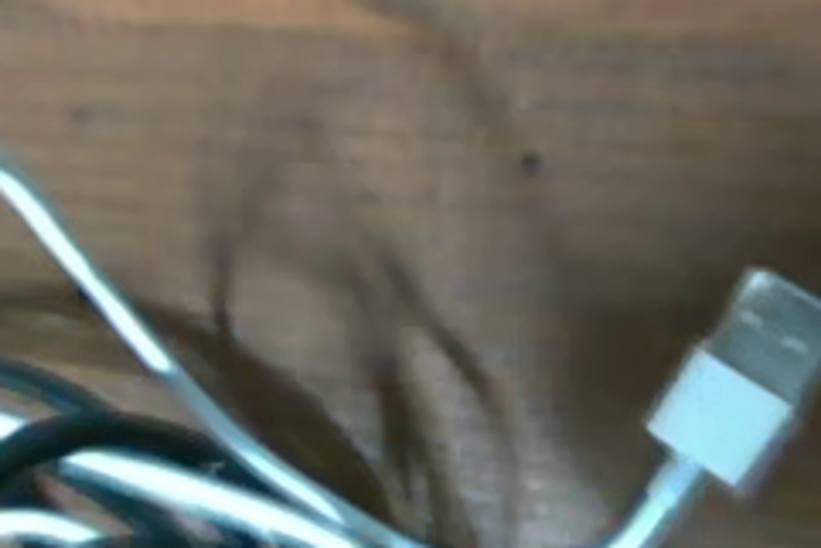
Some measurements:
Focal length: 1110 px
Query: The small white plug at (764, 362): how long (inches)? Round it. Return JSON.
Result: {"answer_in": 1}
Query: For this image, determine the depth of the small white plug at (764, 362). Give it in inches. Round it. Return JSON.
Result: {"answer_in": 6}
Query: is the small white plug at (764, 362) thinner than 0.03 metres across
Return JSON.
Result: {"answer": true}
